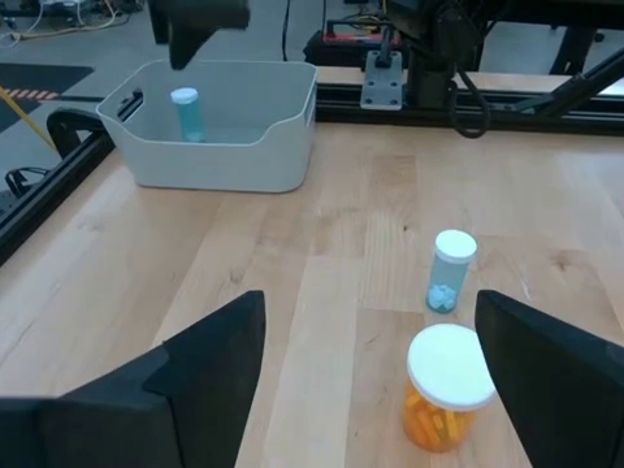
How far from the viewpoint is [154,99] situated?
18.91 inches

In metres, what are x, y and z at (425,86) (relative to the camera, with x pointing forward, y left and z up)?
(0.487, -0.134, 0.173)

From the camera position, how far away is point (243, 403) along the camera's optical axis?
0.296 feet

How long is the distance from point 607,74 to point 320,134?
0.319 meters

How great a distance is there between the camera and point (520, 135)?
1.583ft

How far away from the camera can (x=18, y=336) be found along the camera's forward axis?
1.008 ft

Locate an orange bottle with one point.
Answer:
[445, 388]

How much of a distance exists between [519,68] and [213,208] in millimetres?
2386

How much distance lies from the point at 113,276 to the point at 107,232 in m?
0.061

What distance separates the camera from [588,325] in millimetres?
286

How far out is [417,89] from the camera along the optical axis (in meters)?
0.494

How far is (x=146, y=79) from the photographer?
1.543ft

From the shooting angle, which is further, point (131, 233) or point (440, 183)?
point (440, 183)

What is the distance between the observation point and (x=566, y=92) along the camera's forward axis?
456 millimetres

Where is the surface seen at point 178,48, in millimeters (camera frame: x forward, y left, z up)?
(383, 119, 166)

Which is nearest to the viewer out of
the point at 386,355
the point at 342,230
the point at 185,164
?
the point at 386,355

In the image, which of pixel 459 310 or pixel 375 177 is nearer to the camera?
pixel 459 310

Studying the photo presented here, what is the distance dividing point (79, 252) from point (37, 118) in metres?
2.529
